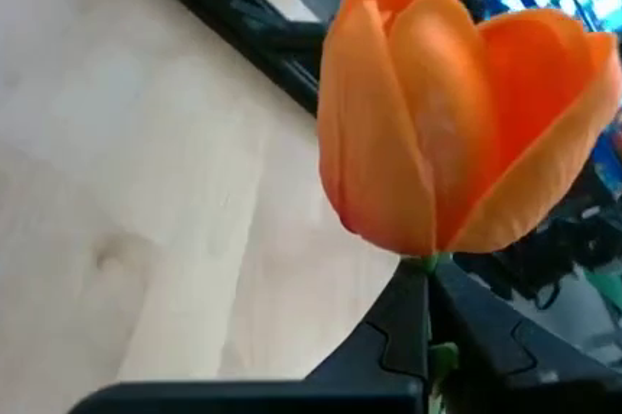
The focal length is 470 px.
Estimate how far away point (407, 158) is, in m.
0.09
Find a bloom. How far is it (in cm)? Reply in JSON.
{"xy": [454, 131], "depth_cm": 8.9}
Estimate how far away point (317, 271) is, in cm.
32.9
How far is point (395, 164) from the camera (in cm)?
8.9
